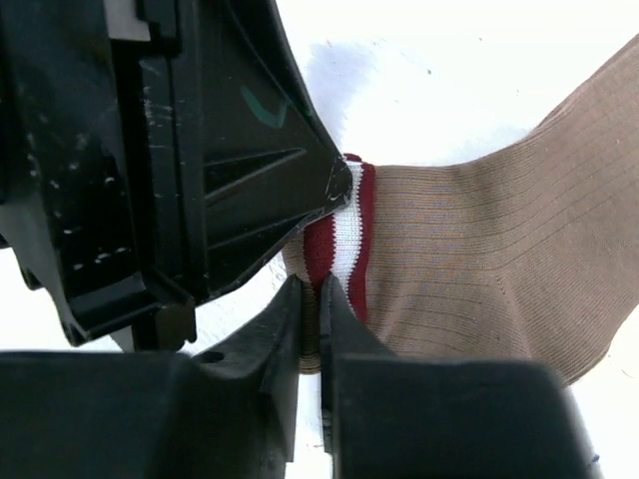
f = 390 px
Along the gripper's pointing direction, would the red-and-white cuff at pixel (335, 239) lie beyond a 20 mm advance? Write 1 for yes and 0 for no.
0
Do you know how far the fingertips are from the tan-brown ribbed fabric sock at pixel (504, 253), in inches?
3.0 in
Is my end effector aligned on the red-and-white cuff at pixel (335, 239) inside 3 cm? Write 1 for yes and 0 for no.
1
